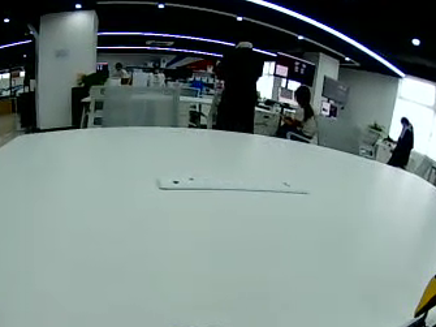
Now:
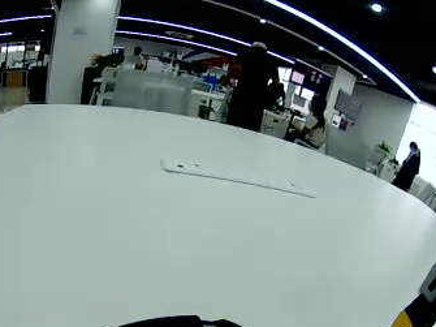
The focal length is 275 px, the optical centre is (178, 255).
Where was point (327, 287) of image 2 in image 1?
[324, 281]
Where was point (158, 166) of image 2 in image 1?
[154, 185]
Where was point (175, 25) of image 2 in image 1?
[154, 34]
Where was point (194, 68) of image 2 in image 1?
[179, 74]
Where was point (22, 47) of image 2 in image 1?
[7, 75]
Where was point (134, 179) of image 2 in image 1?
[134, 201]
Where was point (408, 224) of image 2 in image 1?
[409, 203]
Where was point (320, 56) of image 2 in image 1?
[300, 45]
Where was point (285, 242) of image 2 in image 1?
[282, 244]
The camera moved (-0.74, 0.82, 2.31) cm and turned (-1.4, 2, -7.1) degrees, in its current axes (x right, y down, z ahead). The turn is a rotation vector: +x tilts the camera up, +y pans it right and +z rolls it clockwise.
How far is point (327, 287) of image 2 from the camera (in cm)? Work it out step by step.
In image 1: (324, 281)
Lens distortion: too large to triangulate
Depth ~ 25.6 cm
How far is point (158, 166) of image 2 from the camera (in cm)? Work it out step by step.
In image 1: (154, 185)
Lens distortion: small
With the camera's turn undone = (154, 185) rotated by (1.4, -2, 7.1) degrees = (153, 175)
Shift in y = 175 - 166 = 9 px, too small to triangulate
Depth ~ 41.8 cm
